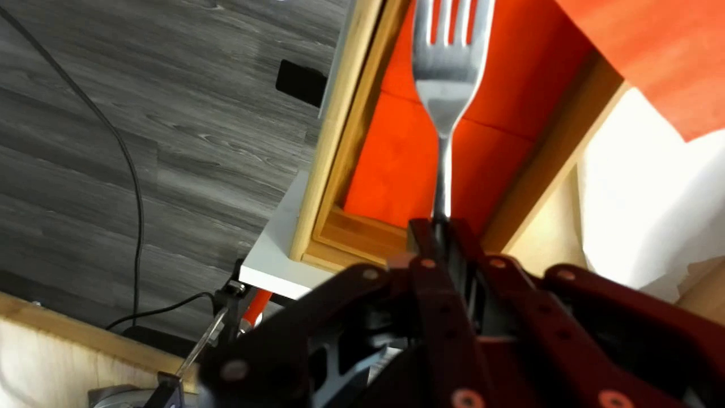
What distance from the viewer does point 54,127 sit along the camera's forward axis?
1325mm

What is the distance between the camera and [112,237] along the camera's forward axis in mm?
1543

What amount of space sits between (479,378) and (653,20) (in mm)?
156

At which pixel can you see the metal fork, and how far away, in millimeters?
(448, 85), 155 millimeters

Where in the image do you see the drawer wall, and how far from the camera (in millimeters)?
(340,130), 284 millimeters

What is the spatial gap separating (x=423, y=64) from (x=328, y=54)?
967 millimetres

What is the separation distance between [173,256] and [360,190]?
1362 millimetres

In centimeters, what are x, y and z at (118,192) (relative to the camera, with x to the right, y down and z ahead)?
(-84.5, -4.1, 142.6)

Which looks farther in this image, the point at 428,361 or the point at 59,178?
the point at 59,178

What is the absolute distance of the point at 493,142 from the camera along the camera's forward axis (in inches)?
12.98

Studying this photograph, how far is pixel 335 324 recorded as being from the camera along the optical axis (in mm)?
101

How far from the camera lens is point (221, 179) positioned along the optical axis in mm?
1317

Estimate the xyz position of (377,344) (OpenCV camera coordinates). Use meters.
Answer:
(0.004, 0.041, 0.123)

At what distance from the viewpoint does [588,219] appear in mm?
356

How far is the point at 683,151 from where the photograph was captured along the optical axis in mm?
317

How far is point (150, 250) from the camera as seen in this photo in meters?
1.532

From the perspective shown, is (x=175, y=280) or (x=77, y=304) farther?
(x=77, y=304)

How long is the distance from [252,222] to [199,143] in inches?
11.97
